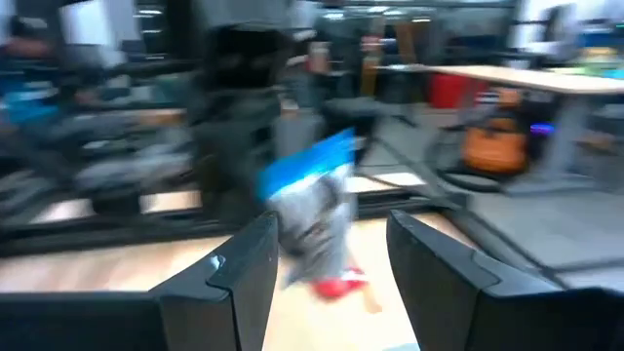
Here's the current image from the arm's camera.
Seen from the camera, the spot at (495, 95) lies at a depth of 126.3 inches.
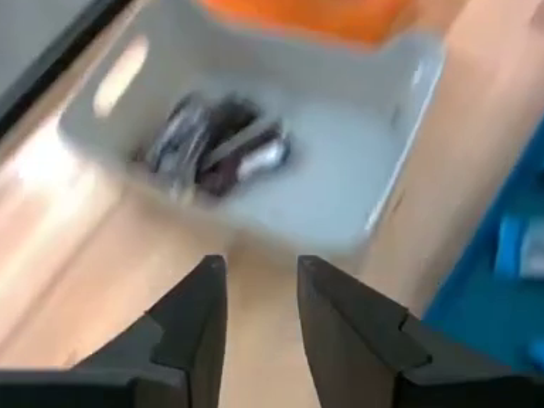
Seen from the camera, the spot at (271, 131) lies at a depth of 12.4 inches.
